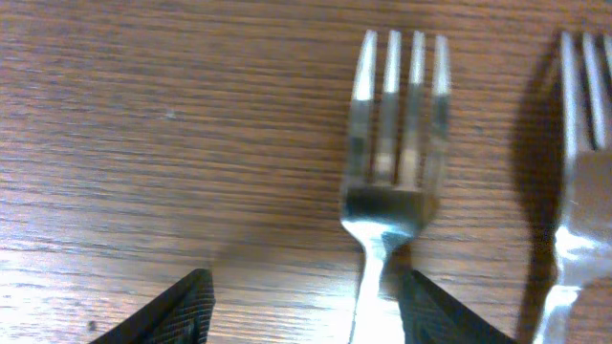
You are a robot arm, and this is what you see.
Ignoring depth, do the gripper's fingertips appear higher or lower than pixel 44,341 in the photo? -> Higher.
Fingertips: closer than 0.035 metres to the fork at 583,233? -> Nope.
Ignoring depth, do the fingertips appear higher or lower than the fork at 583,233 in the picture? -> Lower.
